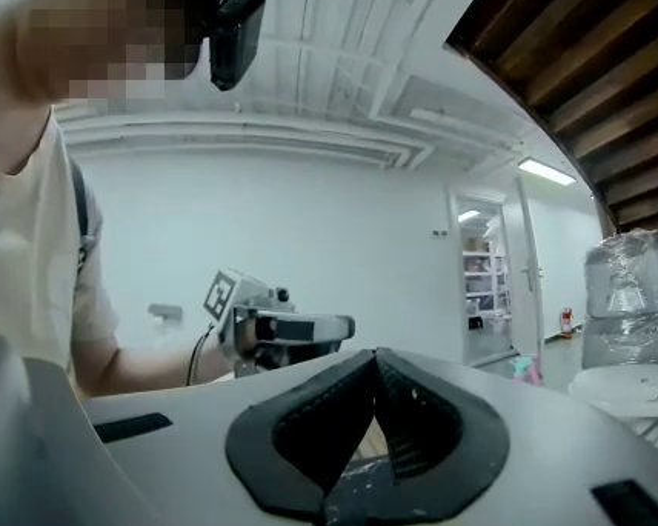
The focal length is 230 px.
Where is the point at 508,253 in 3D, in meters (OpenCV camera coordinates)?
(2.281, -0.085, 2.431)

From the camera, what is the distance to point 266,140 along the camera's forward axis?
2.09 meters

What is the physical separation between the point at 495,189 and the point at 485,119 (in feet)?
3.62

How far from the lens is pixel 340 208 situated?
7.167 ft

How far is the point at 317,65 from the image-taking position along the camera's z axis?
1459mm

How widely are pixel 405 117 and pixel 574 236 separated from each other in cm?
363.9

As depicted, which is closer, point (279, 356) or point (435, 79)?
point (279, 356)

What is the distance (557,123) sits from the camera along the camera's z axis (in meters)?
0.94

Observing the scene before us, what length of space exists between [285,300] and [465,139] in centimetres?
227.9

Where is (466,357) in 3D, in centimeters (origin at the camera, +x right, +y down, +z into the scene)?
(140.7, 104.4, 211.5)

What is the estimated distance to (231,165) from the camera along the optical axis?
214.2cm

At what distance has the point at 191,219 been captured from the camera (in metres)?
2.06

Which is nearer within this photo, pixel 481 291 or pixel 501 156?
pixel 501 156

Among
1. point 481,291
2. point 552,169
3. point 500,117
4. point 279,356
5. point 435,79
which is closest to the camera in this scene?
point 279,356

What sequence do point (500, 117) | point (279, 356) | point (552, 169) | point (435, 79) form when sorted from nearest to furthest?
point (279, 356), point (435, 79), point (500, 117), point (552, 169)

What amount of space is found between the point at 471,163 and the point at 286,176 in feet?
7.25

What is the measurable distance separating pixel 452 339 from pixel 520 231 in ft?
4.43

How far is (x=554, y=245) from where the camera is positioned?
8.090 feet

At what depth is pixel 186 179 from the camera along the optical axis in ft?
6.88

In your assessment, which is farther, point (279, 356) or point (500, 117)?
point (500, 117)

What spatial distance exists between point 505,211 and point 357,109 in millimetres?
2197

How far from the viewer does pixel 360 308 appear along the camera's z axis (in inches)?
81.97

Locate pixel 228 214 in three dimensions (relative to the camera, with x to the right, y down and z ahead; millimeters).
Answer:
(-939, -429, 2093)
